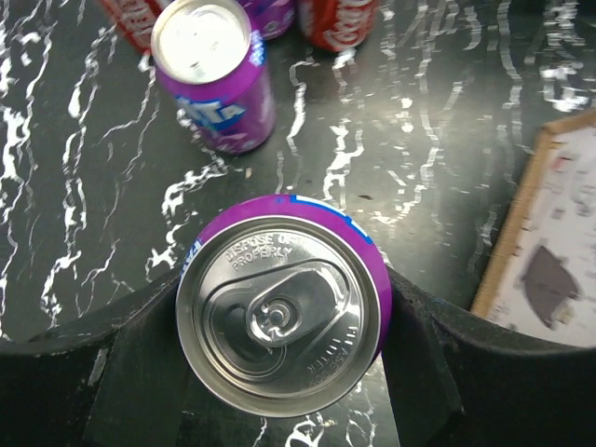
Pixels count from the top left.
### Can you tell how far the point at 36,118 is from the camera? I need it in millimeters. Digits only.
319

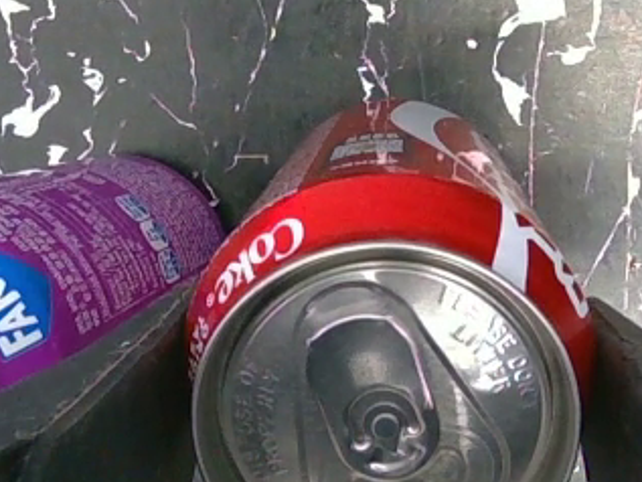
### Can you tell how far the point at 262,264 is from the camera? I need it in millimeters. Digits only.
113

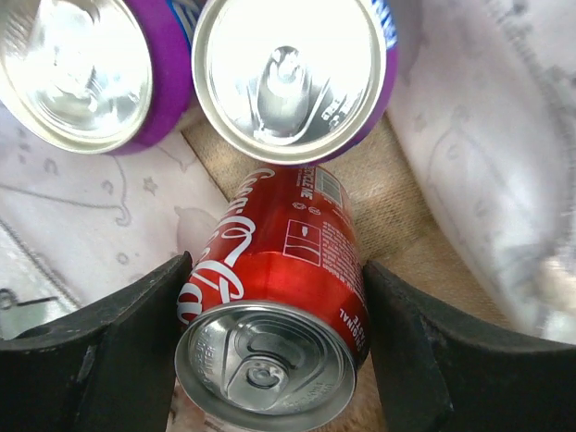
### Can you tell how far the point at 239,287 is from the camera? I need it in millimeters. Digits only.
98

